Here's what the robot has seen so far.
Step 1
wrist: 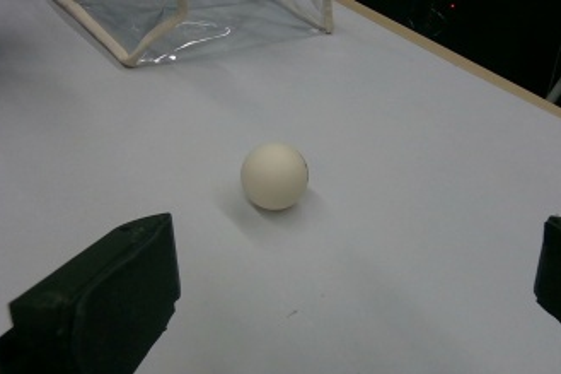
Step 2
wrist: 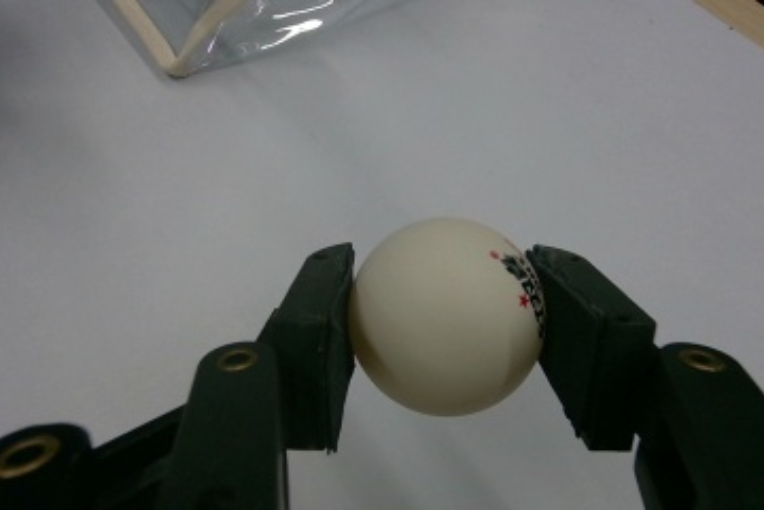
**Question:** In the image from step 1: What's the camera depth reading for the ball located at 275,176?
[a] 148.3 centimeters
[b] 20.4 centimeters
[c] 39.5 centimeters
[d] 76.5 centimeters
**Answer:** [b]

